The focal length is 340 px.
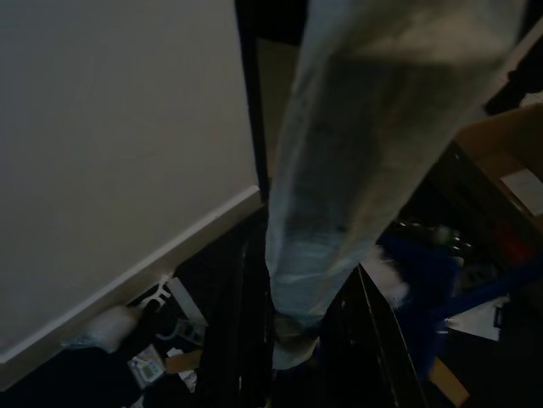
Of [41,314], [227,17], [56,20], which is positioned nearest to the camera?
[56,20]

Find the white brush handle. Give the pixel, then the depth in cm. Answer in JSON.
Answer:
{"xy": [356, 162], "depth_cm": 4.9}

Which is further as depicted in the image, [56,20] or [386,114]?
[56,20]

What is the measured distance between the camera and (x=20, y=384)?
56.1cm

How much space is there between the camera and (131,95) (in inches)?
15.69

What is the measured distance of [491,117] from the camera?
69.1 centimetres

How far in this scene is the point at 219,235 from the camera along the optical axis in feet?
2.332

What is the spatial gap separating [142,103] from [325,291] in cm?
41.2

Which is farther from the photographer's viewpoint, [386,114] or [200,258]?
[200,258]

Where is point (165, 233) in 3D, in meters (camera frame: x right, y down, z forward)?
(-0.193, 0.054, 0.610)

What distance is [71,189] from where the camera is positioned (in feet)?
1.383

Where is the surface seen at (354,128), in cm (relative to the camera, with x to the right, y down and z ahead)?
(1.1, -1.0, 4.6)

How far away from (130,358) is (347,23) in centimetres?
65.9

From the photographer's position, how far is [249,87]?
0.517 m

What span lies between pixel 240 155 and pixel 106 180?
23.8 centimetres

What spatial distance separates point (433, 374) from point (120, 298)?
551mm

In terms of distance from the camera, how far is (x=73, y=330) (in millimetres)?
569

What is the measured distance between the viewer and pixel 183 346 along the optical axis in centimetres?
58.4
